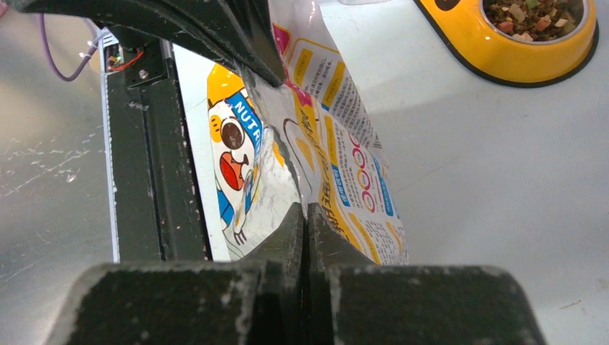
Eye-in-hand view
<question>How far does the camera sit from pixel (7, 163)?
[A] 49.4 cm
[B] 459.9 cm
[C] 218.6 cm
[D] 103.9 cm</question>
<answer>A</answer>
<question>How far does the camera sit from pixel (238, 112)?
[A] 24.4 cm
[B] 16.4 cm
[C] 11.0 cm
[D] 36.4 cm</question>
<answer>A</answer>
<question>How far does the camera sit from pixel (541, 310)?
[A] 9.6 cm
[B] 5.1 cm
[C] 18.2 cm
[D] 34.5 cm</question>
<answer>D</answer>
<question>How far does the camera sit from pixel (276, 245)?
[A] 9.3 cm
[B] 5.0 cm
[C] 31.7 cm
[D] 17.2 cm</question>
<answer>A</answer>
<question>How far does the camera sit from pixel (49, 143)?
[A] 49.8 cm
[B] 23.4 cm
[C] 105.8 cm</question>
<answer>A</answer>
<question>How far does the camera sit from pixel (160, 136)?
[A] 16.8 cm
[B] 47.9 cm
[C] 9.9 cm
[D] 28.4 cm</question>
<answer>B</answer>
